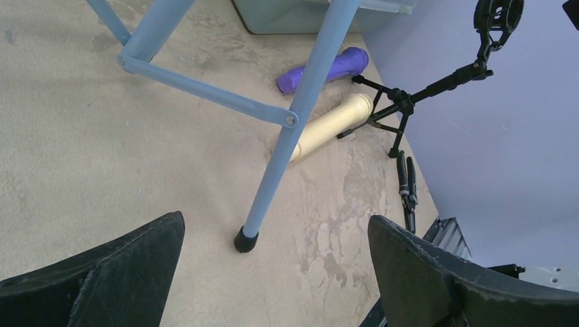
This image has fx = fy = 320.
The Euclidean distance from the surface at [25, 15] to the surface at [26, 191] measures 133 mm.
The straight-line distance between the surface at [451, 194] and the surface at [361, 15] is 447 mm.
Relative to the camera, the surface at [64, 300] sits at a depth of 69 mm.
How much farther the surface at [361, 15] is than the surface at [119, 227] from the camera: 294 mm.
